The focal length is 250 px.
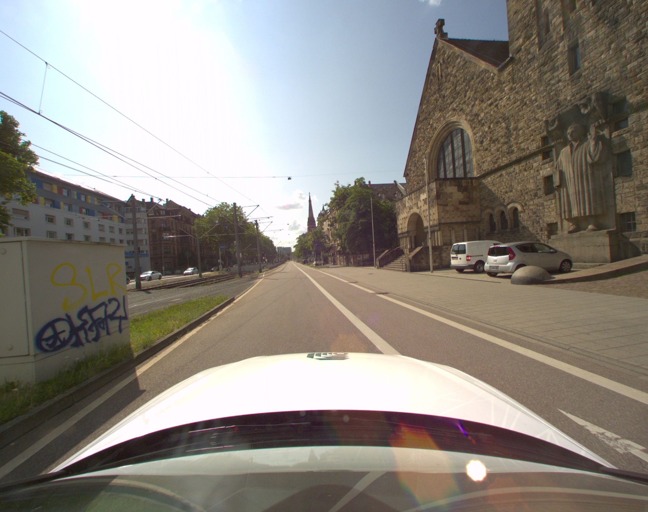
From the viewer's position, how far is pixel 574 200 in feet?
41.7

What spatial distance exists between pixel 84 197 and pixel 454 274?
70.3m

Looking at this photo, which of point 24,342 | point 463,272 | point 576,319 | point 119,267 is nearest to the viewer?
point 24,342

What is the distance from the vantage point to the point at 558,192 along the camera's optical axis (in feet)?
45.8

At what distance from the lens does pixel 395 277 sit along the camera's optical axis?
15.8 meters

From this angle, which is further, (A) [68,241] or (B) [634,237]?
(B) [634,237]

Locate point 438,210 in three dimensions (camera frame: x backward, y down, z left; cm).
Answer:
(-1913, -343, -869)

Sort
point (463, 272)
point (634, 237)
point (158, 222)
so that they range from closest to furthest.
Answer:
point (634, 237) < point (463, 272) < point (158, 222)

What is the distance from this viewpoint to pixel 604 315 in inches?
205

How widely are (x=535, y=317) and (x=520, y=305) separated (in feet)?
4.06

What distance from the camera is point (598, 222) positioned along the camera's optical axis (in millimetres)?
12195

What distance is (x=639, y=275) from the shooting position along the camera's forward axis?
8.43 metres

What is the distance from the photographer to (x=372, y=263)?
34.2m

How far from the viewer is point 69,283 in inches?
138

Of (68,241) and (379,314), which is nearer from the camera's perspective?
(68,241)

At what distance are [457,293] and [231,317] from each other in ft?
24.9

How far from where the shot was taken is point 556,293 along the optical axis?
294 inches

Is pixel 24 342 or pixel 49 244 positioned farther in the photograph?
pixel 49 244

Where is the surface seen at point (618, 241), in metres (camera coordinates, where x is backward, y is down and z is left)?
(-11.46, -0.67, -13.42)

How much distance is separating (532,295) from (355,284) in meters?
8.02

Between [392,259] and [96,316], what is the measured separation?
23.8 meters

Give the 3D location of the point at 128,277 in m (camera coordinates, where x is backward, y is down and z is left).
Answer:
(-4.66, 0.39, 3.61)

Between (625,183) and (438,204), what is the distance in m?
9.35
